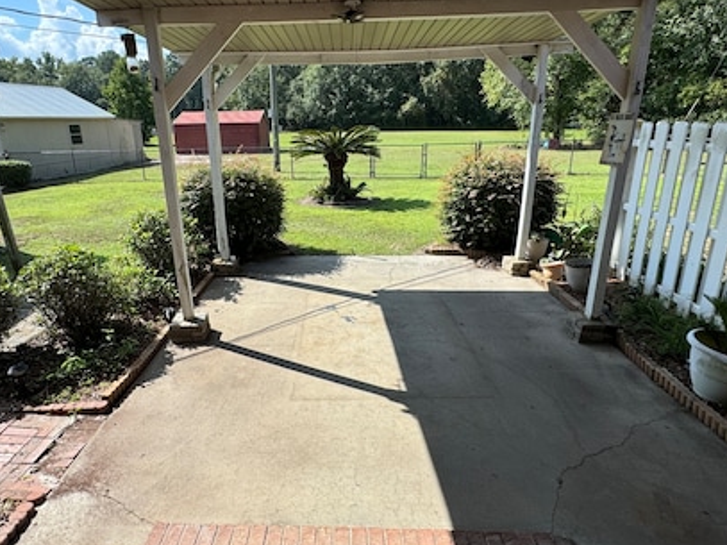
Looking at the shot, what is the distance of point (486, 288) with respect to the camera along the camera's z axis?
5931mm

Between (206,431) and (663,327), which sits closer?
(206,431)

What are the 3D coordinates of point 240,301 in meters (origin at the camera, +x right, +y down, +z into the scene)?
(-1.46, 0.33, 5.35)

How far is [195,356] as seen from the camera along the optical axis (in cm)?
407

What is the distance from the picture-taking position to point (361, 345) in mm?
4353

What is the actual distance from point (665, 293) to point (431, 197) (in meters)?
7.63

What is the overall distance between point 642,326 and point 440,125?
38.6 metres

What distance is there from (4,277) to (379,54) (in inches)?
201

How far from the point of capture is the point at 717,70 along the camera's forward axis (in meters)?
17.9

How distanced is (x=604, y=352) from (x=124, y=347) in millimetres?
4184

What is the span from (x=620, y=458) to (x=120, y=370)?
11.7ft

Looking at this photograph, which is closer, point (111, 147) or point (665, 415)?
point (665, 415)

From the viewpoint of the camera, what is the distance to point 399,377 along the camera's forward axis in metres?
3.83

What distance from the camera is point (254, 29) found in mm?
4888

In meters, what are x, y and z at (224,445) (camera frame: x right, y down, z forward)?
(-0.90, 1.10, 2.93)

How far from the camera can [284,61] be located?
6.38 m

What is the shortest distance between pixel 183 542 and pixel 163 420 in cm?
117

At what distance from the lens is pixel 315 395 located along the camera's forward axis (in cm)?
353

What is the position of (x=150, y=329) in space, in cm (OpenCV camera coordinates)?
(-206, 55, 435)

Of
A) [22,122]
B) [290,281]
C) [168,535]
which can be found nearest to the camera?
[168,535]

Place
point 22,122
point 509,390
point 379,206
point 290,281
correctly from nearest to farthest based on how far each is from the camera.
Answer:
point 509,390 < point 290,281 < point 379,206 < point 22,122

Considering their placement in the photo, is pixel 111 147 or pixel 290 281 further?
pixel 111 147

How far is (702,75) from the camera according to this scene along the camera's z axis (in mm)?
18201
